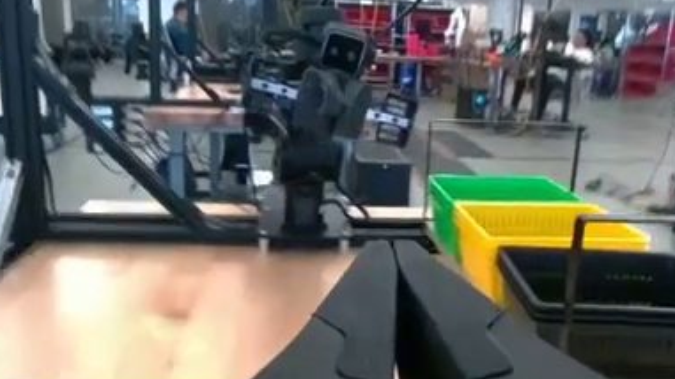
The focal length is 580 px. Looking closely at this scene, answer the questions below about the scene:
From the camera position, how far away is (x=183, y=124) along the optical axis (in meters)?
1.932

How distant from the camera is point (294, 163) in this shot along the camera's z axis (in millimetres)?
762

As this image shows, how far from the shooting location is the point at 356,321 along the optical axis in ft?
0.241

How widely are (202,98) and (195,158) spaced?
286mm

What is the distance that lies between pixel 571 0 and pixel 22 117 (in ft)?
15.713

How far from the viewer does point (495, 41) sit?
4.851 m

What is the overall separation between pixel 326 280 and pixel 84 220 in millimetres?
379

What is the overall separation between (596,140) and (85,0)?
4117mm

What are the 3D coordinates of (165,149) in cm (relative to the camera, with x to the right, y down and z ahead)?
(-61.4, -14.4, 205.3)

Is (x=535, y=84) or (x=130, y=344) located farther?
(x=535, y=84)

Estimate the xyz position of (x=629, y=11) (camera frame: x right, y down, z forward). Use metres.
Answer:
(2.370, -1.445, 4.575)

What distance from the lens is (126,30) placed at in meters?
2.773

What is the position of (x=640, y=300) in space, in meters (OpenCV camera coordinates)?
(0.262, 0.095, 0.495)

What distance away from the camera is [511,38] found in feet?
15.805

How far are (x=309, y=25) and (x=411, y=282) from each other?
62.7 centimetres

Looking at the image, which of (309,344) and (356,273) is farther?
(356,273)

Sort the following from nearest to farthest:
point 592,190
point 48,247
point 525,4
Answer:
1. point 48,247
2. point 592,190
3. point 525,4

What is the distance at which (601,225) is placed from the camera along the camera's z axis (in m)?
0.581

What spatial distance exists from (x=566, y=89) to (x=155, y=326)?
484.3 centimetres

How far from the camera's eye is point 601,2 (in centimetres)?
460.9

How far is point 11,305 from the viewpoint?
0.598 metres

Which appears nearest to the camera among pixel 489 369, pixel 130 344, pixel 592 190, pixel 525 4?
pixel 489 369
